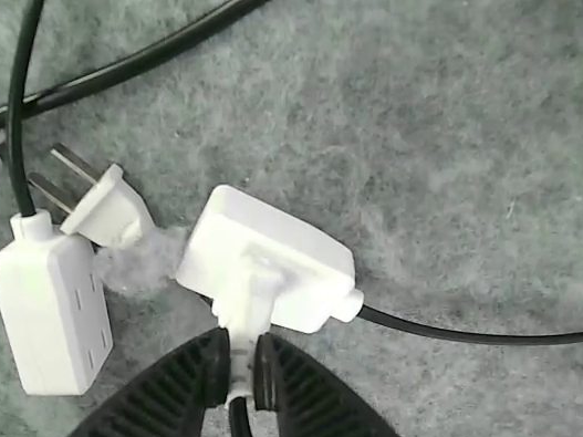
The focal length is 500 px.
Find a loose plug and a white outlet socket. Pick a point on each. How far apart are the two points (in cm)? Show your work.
Loose plug: at (102, 204), depth ≈ 14.6 cm
White outlet socket: at (267, 260), depth ≈ 12.9 cm
Difference across the image ≈ 5.1 cm
Depth difference = 14.6 − 12.9 = 1.7 cm
Distance = √(difference across the image² + depth difference²) = √(5.1² + 1.7²) = 5.4 cm
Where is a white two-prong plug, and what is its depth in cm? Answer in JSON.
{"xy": [241, 315], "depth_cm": 13.1}
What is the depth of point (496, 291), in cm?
17.1
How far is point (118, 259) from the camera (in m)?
0.15
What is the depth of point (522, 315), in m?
0.17
